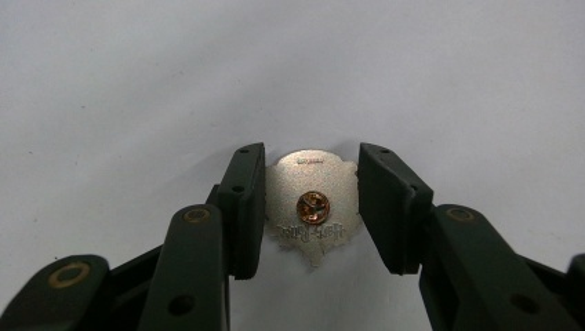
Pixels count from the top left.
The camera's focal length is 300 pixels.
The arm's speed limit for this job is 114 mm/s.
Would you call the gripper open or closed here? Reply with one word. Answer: Open
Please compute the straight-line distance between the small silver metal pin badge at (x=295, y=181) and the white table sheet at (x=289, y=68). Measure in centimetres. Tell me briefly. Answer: My estimate is 4.6 centimetres.
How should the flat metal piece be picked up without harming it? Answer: Grip it gently by its edges so that it doesn't get scratched or bent.
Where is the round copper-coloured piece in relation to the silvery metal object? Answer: The round copper-coloured piece is on the silvery metal object.
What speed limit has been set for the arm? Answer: The arm's speed limit is 114 mm/s.
